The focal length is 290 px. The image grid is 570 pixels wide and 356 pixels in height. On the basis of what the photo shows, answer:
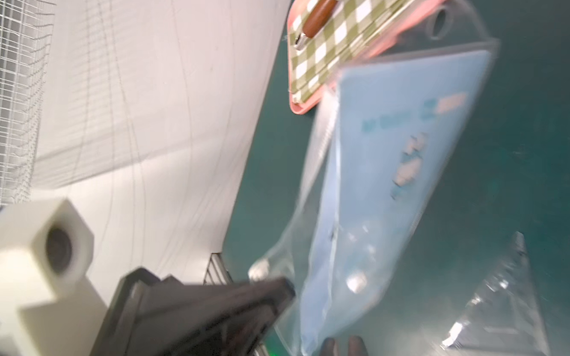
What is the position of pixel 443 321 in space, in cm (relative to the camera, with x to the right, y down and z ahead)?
(14.6, 12.3, 23.8)

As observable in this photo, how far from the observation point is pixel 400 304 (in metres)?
0.279

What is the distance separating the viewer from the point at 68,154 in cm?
54.9

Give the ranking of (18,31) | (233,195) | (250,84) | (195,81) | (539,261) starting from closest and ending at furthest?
(539,261) → (18,31) → (195,81) → (250,84) → (233,195)

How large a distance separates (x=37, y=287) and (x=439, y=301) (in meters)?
0.273

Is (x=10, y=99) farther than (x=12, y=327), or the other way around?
(x=10, y=99)

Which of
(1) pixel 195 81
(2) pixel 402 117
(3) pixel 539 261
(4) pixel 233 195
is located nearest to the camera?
(2) pixel 402 117

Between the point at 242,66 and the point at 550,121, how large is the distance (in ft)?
1.742

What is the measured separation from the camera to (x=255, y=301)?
0.161 meters

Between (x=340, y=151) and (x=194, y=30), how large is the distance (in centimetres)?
53.9

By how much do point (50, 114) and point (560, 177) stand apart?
0.661 meters

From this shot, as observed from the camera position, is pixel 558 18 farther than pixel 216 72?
No

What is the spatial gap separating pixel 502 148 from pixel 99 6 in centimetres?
57.8

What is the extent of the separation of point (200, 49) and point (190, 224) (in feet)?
1.112

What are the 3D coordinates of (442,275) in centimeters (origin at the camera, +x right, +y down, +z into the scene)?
(14.9, 8.6, 24.6)

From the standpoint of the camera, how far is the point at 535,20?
0.713 feet

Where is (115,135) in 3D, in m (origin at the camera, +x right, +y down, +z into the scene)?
(-0.287, -0.067, 0.566)

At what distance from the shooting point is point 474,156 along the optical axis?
0.240m

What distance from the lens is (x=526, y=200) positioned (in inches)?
7.83

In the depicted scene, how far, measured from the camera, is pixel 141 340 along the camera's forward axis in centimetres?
15.4

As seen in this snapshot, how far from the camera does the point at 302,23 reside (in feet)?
1.663

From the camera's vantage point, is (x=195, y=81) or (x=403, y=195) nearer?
(x=403, y=195)

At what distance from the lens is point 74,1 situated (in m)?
0.487
